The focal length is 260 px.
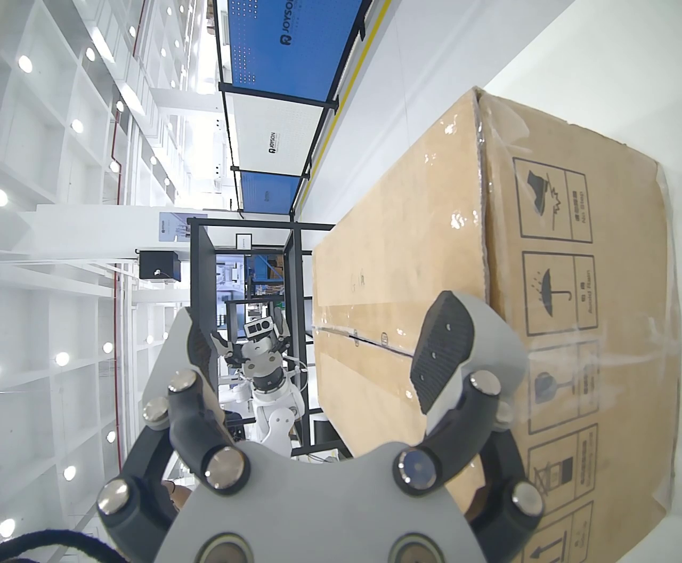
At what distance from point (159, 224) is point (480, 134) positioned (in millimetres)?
3919

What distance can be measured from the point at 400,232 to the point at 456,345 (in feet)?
0.272

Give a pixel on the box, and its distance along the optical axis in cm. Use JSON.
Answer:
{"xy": [406, 256], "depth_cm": 14.6}

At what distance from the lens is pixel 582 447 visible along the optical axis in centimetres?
10.2

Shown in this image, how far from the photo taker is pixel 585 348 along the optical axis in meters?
0.105

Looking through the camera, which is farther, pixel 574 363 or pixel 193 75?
pixel 193 75

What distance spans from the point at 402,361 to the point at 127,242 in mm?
4035

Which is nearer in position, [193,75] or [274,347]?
[274,347]

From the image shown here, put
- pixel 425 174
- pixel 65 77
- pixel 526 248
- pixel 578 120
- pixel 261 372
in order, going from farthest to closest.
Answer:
pixel 65 77 → pixel 261 372 → pixel 578 120 → pixel 425 174 → pixel 526 248

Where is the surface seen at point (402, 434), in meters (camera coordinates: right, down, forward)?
(0.045, 0.100, 0.162)

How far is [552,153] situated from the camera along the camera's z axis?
10.7 cm

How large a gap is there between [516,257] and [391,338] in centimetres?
9.3

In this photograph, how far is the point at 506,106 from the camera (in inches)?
3.98

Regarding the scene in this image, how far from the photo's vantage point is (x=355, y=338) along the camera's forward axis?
229 mm

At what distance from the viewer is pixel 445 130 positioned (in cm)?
11.3

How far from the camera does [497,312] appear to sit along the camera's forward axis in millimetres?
97

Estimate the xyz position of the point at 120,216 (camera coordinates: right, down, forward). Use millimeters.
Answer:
(-2656, -778, 3117)

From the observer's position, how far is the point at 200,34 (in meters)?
4.752
